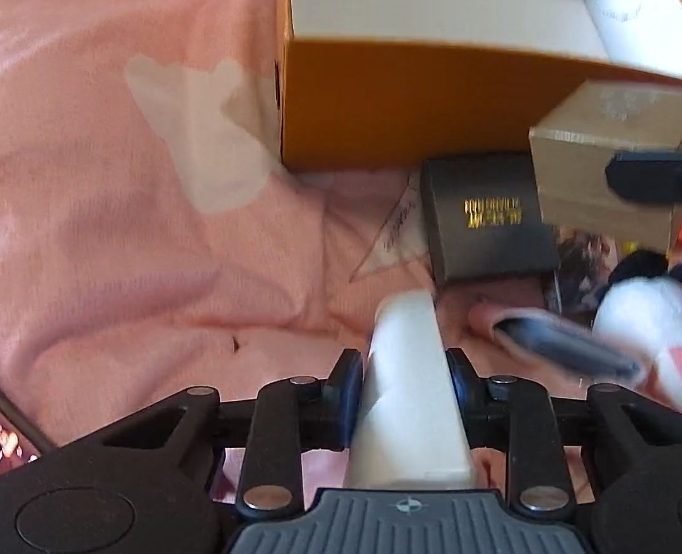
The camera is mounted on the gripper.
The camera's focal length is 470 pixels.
Query: Can you see whether pixel 390,16 or pixel 439,263 is farther from the camera?
Result: Pixel 390,16.
Query: From the camera, how far is pixel 63,416?
Result: 5.5 inches.
Query: Measure how far pixel 439,263 and pixel 390,16 are from each other.
Result: 8.1 inches.
Query: Is pixel 172,52 nearer to the point the photo was taken from than pixel 681,384? Yes or no?
Result: No.
Query: From the viewpoint of this shot, is pixel 467,223 under 4 inches away? Yes or no?
Result: No.
Query: How far off is pixel 661,100 from whoever took this picture?
Result: 5.5 inches.
Query: How long would a straight line from pixel 63,416 to pixel 467,223 be?
Result: 8.8 inches.
